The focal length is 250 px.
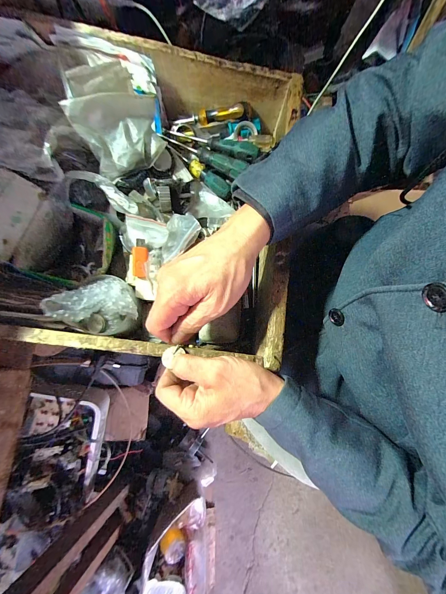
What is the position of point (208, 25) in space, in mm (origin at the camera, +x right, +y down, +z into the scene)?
(-28, -585, 589)

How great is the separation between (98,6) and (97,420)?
30.75 inches

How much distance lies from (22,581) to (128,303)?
597mm

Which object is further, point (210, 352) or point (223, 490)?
point (223, 490)

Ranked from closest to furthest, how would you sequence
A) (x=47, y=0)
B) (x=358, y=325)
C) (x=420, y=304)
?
(x=420, y=304), (x=358, y=325), (x=47, y=0)

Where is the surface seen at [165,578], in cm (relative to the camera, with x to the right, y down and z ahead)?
(-15.8, 79.5, 64.4)

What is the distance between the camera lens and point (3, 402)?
0.314m

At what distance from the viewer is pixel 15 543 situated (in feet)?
1.895

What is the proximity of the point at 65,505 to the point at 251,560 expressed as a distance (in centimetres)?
62.6

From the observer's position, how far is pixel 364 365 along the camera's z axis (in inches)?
10.07

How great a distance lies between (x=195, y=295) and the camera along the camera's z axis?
22.4 centimetres

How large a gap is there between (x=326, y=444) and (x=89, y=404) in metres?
0.590

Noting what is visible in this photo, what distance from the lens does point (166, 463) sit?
30.70 inches

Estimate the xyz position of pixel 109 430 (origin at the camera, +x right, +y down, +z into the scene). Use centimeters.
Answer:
(-32.2, 39.1, 70.4)

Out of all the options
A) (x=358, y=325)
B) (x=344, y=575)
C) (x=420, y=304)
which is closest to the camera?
(x=420, y=304)

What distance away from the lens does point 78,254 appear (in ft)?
1.246

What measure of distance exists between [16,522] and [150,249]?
2.496ft

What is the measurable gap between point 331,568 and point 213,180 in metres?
1.191

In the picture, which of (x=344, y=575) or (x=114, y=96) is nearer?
(x=114, y=96)

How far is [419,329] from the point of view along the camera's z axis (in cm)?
17.8

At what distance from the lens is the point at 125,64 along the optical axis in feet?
1.163

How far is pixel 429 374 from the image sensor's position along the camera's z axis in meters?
0.165

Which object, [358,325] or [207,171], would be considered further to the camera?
[207,171]
